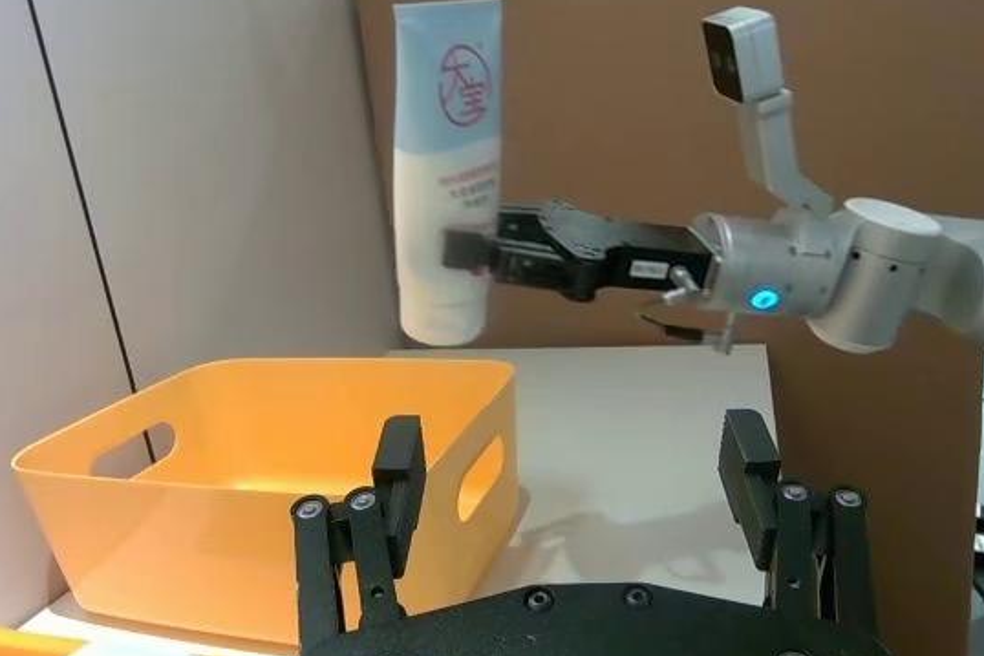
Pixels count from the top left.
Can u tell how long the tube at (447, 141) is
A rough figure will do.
Approximately 7 inches.
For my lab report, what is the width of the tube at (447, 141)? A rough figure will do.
Looks like 2 inches.
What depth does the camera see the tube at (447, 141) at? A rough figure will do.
It's 13 inches away.
